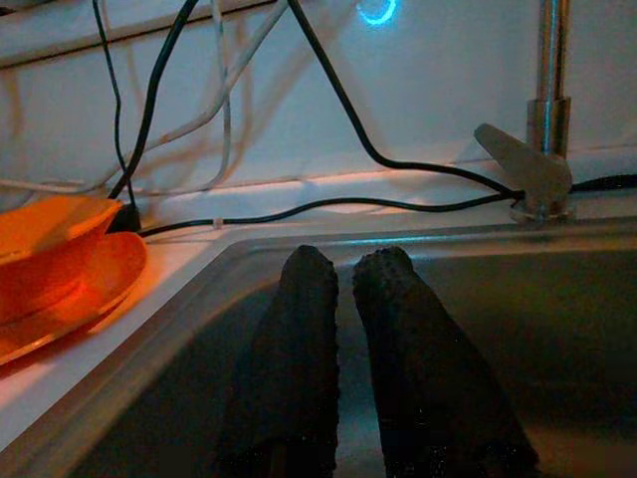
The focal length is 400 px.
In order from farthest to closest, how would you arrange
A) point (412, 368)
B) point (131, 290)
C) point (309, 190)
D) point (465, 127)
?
point (309, 190) → point (465, 127) → point (131, 290) → point (412, 368)

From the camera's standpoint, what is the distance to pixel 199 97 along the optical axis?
395mm

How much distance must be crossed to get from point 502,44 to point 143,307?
1.136ft

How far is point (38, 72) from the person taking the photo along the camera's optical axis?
42.4 cm

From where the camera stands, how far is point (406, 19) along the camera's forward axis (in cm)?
33.1

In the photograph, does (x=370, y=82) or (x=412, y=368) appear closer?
(x=412, y=368)

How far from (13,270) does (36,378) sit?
0.07 m

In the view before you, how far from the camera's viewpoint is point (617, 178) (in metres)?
0.32

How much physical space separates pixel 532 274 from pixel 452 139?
145 mm

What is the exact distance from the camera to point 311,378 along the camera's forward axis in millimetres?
61

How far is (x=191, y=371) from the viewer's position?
23.7 centimetres

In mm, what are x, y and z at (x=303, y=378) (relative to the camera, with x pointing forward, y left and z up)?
(60, 2, -22)

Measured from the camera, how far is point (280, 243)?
13.57 inches

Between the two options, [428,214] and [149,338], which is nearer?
[149,338]

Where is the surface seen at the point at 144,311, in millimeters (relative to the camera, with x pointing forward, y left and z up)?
(277, 122, -56)

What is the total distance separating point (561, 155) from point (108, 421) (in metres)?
0.33

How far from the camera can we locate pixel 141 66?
39.2 cm

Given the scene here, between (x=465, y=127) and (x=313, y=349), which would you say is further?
(x=465, y=127)

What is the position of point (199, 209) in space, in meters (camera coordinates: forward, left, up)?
(0.431, 0.129, 0.025)

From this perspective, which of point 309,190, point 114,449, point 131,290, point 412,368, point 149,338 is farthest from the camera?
point 309,190

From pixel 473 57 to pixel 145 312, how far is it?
0.33m

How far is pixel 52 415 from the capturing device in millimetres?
187

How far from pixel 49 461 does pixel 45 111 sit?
1.340 ft
